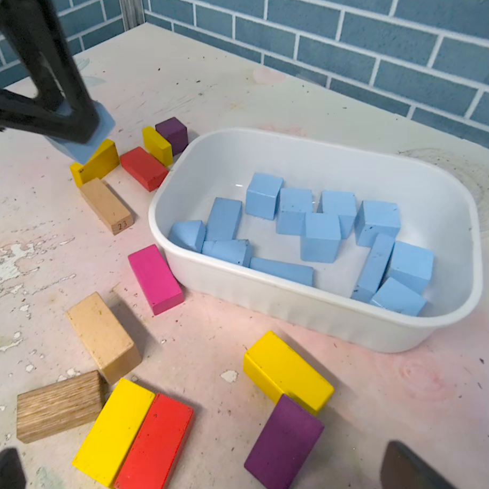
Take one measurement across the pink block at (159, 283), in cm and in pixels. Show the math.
Actual span: about 6.2 cm
Edges: (142, 249), (171, 308)
Apparent span = sqrt((171 - 142)^2 + (308 - 249)^2) = 66 px
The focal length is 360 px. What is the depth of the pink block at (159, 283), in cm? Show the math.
Distance = focal length * actual span / apparent span = 360 * 6.2 / 66 = 33.8 cm
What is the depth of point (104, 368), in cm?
25.9
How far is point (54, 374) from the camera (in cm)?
28.9
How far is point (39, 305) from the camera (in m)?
0.329
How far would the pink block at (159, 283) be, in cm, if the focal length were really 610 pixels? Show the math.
Distance = focal length * actual span / apparent span = 610 * 6.2 / 66 = 57.3 cm
